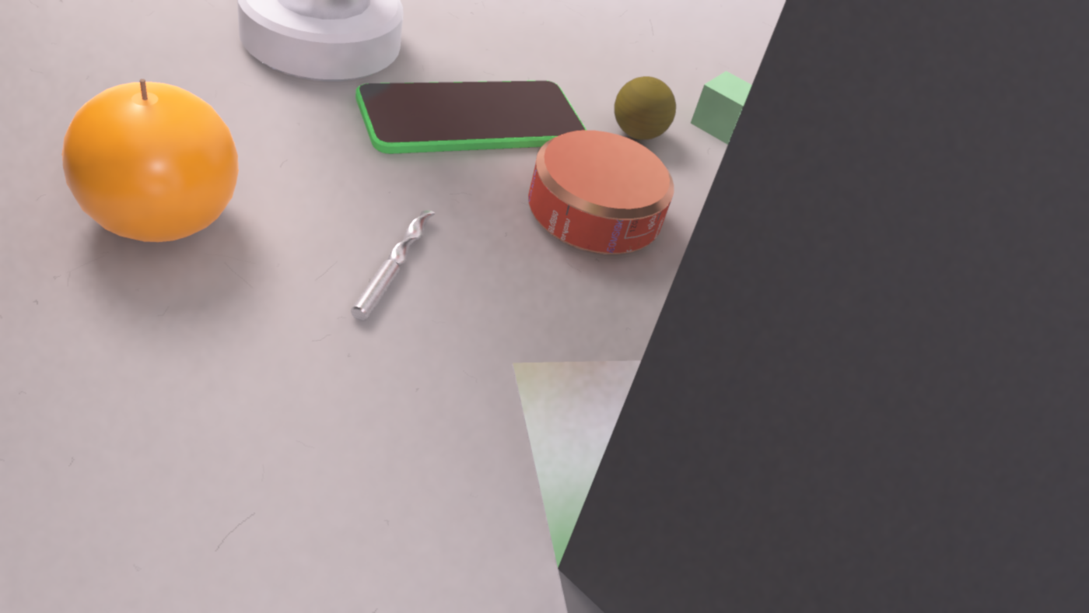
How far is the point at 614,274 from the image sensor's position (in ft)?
1.708

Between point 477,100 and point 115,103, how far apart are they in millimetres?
247

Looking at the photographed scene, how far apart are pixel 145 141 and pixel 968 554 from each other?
1.234 feet

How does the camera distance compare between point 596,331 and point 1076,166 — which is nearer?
point 1076,166

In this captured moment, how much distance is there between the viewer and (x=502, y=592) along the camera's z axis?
36.6cm

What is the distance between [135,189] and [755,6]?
0.606 meters

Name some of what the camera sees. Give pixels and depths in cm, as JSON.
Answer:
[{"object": "ball", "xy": [645, 107], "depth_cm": 59.7}, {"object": "phone", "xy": [464, 115], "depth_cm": 59.3}]

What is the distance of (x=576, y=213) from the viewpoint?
20.07 inches

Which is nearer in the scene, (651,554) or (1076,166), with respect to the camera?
(1076,166)

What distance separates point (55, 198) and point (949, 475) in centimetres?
45.1

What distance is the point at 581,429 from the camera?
0.432 meters

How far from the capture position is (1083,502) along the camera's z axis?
20.5 centimetres

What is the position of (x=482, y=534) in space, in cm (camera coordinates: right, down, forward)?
(-2.6, 9.7, 38.3)

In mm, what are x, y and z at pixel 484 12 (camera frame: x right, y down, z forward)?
(-48, -235, 717)

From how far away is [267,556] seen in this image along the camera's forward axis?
14.06 inches

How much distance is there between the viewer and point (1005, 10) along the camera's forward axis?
0.172 metres

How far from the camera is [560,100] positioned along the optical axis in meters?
0.629

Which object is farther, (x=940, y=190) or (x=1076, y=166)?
(x=940, y=190)
